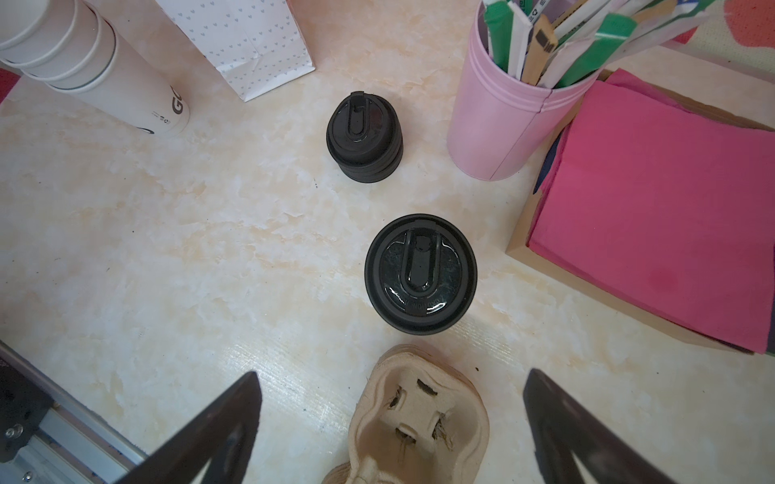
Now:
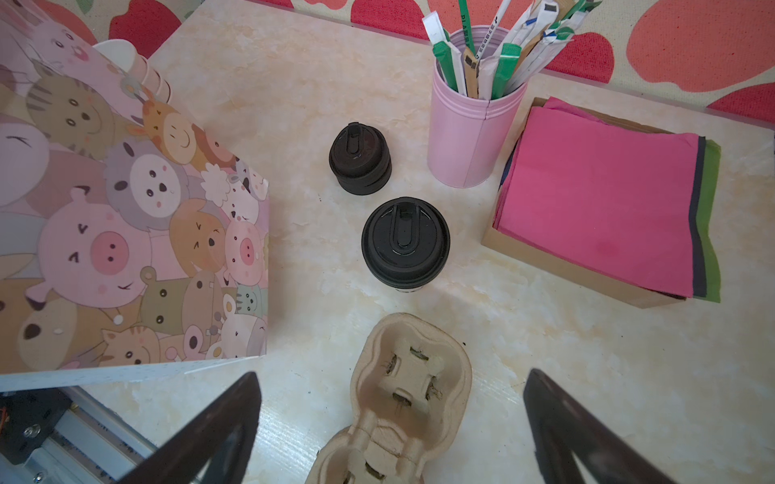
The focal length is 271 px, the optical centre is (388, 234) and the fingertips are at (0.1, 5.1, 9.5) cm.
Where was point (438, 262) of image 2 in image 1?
[461, 306]
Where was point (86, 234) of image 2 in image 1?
out of view
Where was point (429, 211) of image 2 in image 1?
[452, 238]
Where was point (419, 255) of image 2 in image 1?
[437, 301]
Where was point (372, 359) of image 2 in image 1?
[374, 405]
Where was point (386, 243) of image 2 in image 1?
[397, 280]
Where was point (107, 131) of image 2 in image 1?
out of view
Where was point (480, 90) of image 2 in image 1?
[544, 76]
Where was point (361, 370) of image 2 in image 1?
[361, 417]
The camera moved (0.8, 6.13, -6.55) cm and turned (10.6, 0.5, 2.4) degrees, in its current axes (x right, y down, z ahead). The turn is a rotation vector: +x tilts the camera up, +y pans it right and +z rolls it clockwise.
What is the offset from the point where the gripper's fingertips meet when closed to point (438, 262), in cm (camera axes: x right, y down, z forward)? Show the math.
In image 1: (461, 306)
Lens distortion: small
Without the rotation = (461, 306) rotated by (-10.6, -0.5, -2.4) degrees = (468, 359)
Shift in y = 359 - 262 = 97 px
Pixels from centre = 359 - 234 = 125 px
Depth = (focal length · move down - pixels from centre · move ahead) / shift = (271 · 6.13 - 125 · (-6.55)) / 97 = (1661.23 - (-818.75)) / 97 = 2479.98 / 97 = 25.6 cm
Right of the camera = (x - centre x) · depth / focal length = (438 - 388) · 25.6 / 271 = 4.7 cm
Down from the camera = (y - centre y) · depth / focal length = (262 - 234) · 25.6 / 271 = 2.6 cm
From the fingertips = (right, down, depth) - fingertips = (4.7, 2.6, 25.6) - (0.1, 5.1, 9.5) = (4.6, -2.5, 16.1) cm
Between the fingers? no
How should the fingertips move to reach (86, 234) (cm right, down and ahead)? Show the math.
In image 1: out of view, so can't triangulate
Estimated depth ≈ 16.4 cm
Right of the camera = (x - centre x) · depth / focal length = (86 - 388) · 16.4 / 271 = -18.3 cm
Down from the camera = (y - centre y) · depth / focal length = (234 - 234) · 16.4 / 271 = 0.0 cm
From the fingertips = (right, down, depth) - fingertips = (-18.3, 0.0, 16.4) - (0.1, 5.1, 9.5) = (-18.4, -5.1, 6.9) cm
Between the fingers? no
